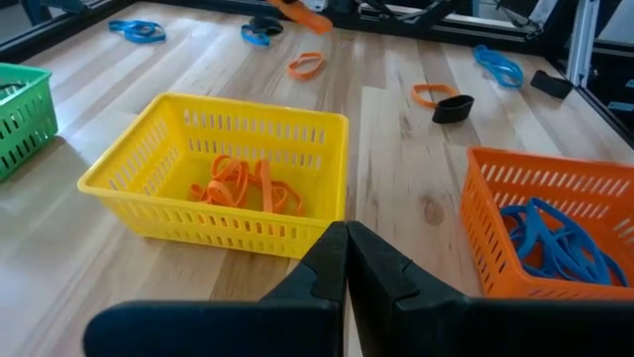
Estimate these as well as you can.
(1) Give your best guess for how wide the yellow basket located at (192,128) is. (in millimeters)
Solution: I'd put it at 151 mm.
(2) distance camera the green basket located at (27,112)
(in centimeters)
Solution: Looks like 25.1 cm.
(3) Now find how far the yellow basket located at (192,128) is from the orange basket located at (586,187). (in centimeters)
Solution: Approximately 32.2 cm.
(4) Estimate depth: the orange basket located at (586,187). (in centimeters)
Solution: About 25.1 cm.
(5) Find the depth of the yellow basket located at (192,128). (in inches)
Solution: It's roughly 10.5 in from the lens.
